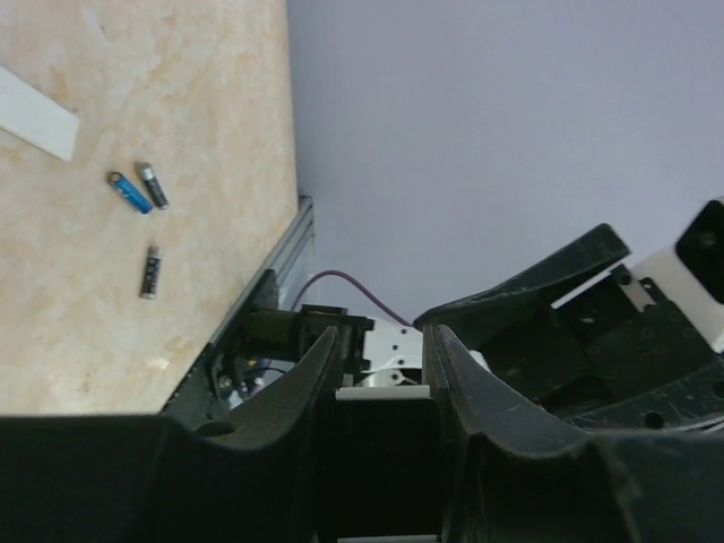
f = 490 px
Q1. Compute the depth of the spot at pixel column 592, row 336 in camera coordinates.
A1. Its depth is about 25.1 cm.

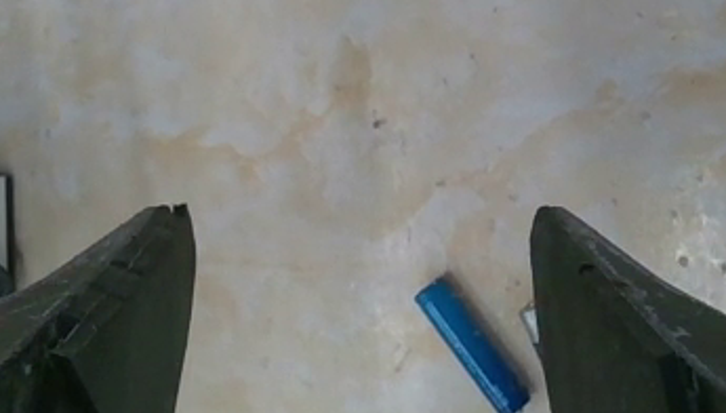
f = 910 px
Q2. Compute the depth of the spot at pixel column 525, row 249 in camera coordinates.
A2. Its depth is about 25.8 cm.

